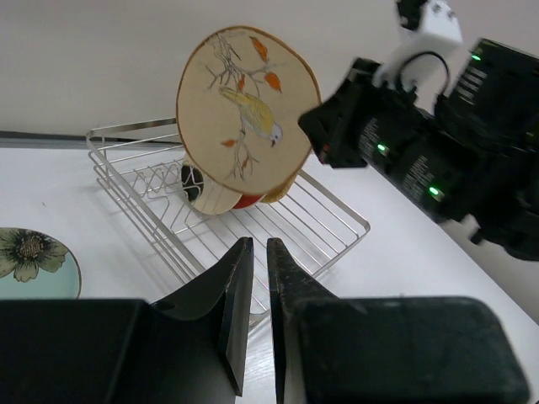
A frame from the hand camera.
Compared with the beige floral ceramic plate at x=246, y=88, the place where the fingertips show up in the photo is lower.
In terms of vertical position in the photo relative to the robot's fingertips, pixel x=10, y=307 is further down.
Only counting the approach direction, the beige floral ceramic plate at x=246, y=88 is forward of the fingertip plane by 29 centimetres.
